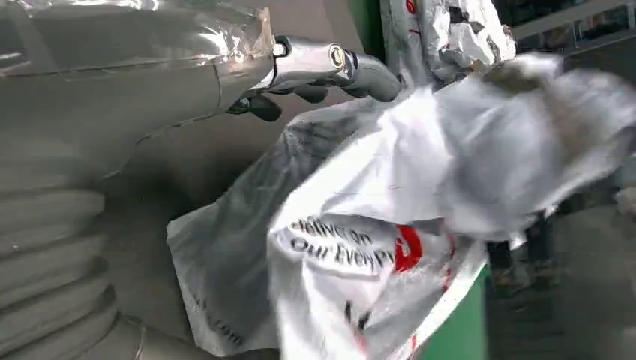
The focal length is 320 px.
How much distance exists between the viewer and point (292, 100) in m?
0.272

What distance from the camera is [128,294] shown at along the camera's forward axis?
163 millimetres

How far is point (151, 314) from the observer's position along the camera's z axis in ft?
0.555

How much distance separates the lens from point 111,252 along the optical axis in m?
0.161

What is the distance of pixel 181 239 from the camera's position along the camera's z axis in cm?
18.4

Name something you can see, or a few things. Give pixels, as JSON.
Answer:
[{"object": "blurred parcel", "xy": [389, 247]}]

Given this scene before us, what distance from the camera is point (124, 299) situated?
16.1 centimetres

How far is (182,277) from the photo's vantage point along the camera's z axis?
18.0 centimetres

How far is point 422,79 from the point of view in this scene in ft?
1.231
